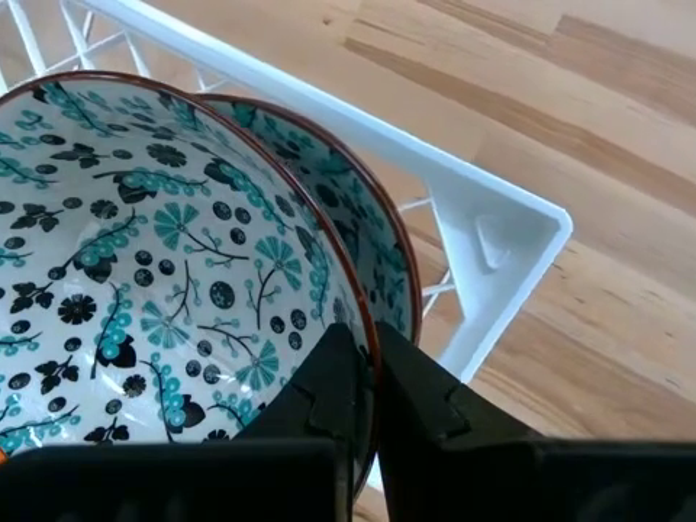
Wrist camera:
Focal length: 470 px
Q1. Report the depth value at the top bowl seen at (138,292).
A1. Approximately 15.2 cm.

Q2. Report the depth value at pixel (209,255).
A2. Approximately 14.6 cm.

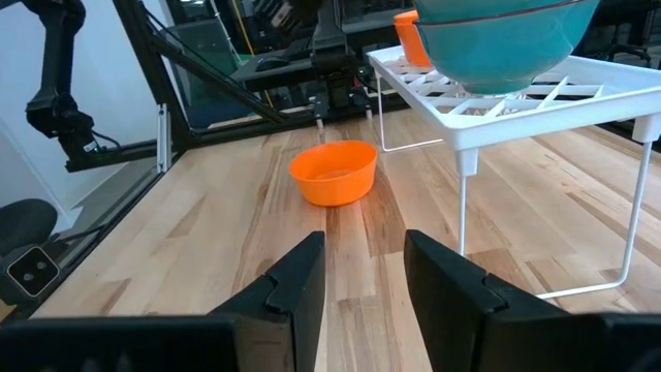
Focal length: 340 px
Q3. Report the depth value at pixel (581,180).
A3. Approximately 38.2 cm.

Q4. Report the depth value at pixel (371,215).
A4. Approximately 40.0 cm.

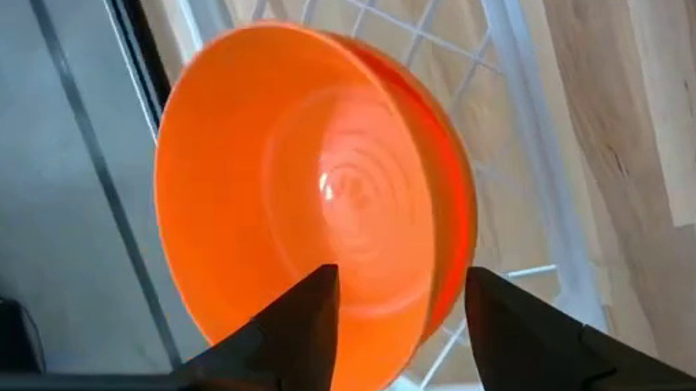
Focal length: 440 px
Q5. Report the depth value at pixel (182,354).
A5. Approximately 184.1 cm.

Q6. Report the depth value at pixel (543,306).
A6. Approximately 8.0 cm.

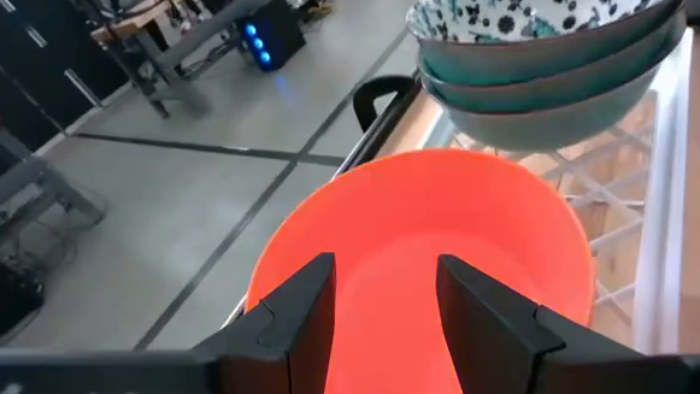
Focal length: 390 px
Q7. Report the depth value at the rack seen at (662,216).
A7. Approximately 16.5 cm.

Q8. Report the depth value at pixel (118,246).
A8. Approximately 235.4 cm.

